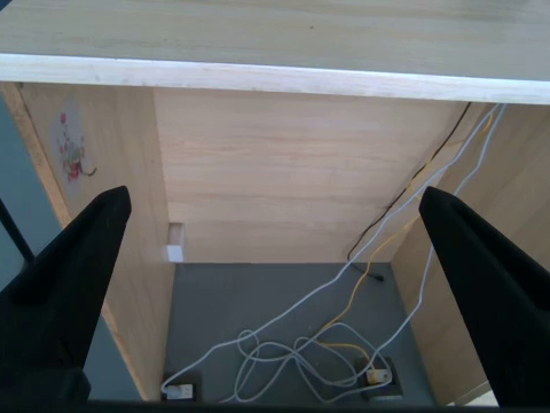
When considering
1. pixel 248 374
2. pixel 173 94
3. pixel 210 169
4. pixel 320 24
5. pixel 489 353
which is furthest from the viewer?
pixel 248 374

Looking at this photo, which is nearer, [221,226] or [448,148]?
[448,148]

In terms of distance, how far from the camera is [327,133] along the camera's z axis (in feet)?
2.955

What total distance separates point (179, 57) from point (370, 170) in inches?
32.83

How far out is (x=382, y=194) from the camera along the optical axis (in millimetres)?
1070

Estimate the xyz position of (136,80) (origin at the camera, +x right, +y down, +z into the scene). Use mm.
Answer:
(-79, -72, 218)

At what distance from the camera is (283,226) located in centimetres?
112.7

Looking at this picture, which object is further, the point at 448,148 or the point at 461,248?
the point at 448,148

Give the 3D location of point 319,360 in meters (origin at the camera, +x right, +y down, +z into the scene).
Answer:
(0.123, 0.432, 1.079)

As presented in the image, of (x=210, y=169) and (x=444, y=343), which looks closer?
(x=210, y=169)

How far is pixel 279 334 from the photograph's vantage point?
1108 millimetres

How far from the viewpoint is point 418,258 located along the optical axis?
115.3 cm

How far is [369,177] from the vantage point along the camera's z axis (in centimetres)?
101.6

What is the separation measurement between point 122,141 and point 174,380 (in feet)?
2.358

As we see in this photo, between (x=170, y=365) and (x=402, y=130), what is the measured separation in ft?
2.745

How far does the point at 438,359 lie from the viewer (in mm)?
1059

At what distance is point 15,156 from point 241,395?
4.057 ft

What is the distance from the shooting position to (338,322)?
115.1 cm

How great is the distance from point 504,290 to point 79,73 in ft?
0.736

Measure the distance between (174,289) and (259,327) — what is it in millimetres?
278

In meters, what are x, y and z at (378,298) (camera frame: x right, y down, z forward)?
(0.323, 0.290, 1.223)

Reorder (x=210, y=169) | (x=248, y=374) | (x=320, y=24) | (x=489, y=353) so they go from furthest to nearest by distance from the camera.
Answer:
1. (x=248, y=374)
2. (x=210, y=169)
3. (x=320, y=24)
4. (x=489, y=353)

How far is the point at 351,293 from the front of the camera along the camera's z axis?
1221 mm
